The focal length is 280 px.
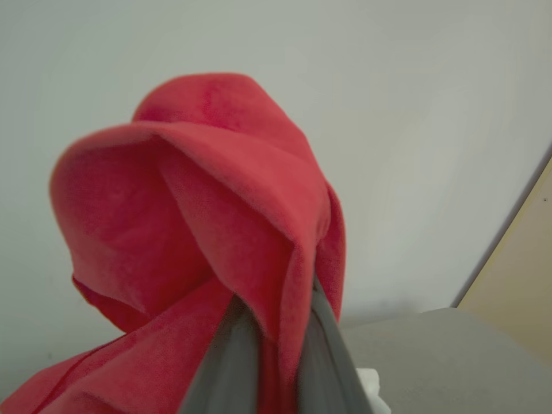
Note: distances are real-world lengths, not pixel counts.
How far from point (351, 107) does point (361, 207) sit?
0.16 metres

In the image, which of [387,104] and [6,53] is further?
[387,104]

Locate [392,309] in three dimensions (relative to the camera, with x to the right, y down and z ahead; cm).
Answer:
(26.2, 23.0, 61.0)

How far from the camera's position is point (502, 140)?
55.8 cm

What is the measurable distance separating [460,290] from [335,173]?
1.931ft

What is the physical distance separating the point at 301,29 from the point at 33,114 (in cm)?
27.7

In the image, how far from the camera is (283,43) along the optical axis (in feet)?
1.05

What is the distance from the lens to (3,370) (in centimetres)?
31.3

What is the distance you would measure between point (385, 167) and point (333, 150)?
107mm

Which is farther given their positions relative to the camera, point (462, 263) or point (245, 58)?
point (462, 263)

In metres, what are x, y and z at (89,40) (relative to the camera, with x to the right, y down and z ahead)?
(-0.162, -0.144, 0.252)

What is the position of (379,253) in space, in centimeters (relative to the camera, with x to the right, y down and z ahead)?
(19.5, 8.8, 52.0)

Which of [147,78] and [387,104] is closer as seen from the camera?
[147,78]

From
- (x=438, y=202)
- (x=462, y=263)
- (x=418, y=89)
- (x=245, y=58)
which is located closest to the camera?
(x=245, y=58)

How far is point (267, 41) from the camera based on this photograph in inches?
12.35

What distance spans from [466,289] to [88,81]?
35.90 inches

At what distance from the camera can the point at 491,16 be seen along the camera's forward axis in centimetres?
43.1

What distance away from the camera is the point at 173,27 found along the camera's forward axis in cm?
27.4

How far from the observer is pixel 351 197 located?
0.44 metres

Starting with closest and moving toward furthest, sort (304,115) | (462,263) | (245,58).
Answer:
(245,58) → (304,115) → (462,263)

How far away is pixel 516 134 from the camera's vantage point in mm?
586

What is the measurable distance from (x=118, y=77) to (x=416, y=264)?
0.60 m

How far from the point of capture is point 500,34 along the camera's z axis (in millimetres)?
452
